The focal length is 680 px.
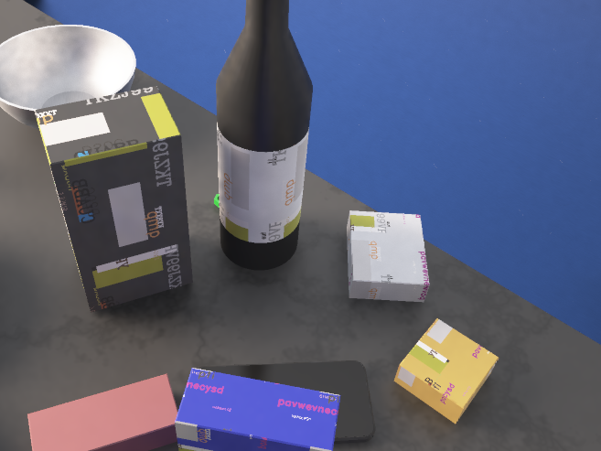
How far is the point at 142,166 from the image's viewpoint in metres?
0.51

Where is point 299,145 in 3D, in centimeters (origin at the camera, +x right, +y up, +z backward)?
(-0.1, 6.4, -55.3)

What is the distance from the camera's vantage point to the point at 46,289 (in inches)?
24.34

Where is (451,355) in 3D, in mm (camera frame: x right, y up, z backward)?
(125, -108, -568)

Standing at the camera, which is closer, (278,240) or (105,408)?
(105,408)

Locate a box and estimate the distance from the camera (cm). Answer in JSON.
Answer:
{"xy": [386, 256], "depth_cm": 63.5}

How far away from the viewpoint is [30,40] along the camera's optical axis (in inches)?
30.80

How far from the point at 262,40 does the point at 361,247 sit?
231 mm

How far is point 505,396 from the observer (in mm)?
577

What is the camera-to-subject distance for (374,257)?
2.079 ft

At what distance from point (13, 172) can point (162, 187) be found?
266 millimetres

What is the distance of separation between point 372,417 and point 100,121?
0.31 meters

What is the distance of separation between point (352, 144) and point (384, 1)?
813 millimetres

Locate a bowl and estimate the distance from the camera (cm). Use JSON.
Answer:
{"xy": [57, 69], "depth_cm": 80.5}

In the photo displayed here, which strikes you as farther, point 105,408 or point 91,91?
point 91,91

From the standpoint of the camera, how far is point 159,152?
0.51 m

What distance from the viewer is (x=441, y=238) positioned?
1.73m

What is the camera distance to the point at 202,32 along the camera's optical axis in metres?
2.28
